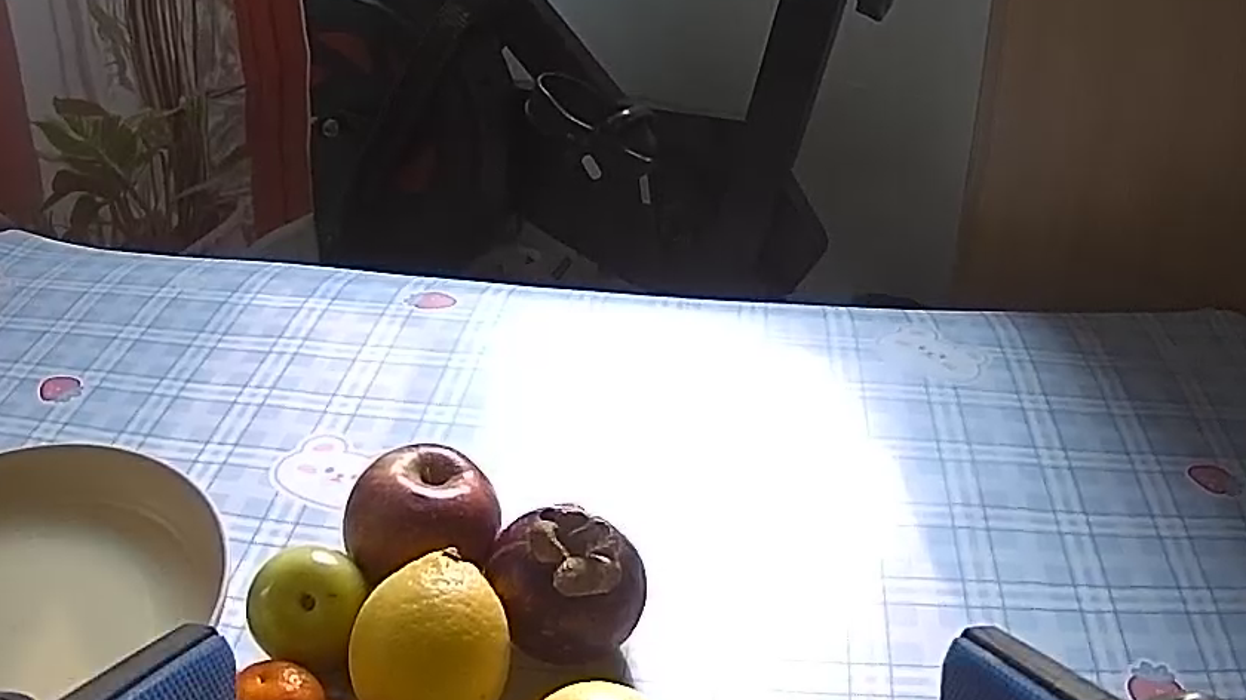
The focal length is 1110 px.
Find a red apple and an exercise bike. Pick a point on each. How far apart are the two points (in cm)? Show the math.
Red apple: at (422, 499), depth ≈ 40.8 cm
Exercise bike: at (462, 117), depth ≈ 134.3 cm
Difference in the image plane ≈ 36.6 cm
Depth difference = 134.3 - 40.8 = 93.5 cm
Total distance = sqrt(difference in the image plane^2 + depth difference^2) = sqrt(36.6^2 + 93.5^2) = 100.4 cm
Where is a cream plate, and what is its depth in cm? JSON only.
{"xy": [25, 565], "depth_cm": 44.1}
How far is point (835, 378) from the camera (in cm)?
57.5
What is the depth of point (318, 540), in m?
0.469
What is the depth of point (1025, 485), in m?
0.495
